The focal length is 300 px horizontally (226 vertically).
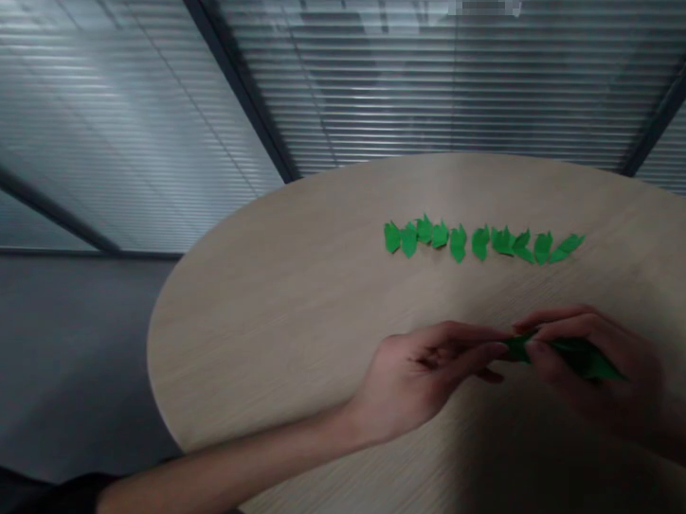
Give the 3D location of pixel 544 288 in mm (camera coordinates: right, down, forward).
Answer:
(247, 48, 316)

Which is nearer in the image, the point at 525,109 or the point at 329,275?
the point at 329,275

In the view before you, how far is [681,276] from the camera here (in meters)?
0.280

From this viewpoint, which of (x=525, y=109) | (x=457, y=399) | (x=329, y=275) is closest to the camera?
(x=457, y=399)

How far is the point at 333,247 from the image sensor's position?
47.2 cm

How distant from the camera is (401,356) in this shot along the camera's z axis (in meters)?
0.183

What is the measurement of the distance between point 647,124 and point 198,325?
1230 millimetres

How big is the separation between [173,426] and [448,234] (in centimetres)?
40.4

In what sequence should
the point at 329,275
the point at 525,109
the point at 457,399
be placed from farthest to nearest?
the point at 525,109, the point at 329,275, the point at 457,399

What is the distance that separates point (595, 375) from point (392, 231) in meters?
0.343

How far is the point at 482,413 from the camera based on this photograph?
8.46 inches

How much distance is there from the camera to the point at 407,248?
43.1 centimetres

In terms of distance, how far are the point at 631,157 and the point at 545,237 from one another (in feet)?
2.660

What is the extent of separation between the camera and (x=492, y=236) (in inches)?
15.86

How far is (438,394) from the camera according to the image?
0.572 ft

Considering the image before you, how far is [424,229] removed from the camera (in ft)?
1.445

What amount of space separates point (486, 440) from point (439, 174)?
630 millimetres

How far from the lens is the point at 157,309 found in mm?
427

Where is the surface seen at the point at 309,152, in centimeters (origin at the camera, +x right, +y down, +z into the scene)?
(-8.9, -45.0, 112.8)

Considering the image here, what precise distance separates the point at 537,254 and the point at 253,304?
1.249 ft

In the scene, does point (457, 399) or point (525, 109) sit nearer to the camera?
point (457, 399)

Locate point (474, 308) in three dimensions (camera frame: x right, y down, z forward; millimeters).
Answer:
(148, 77, 314)
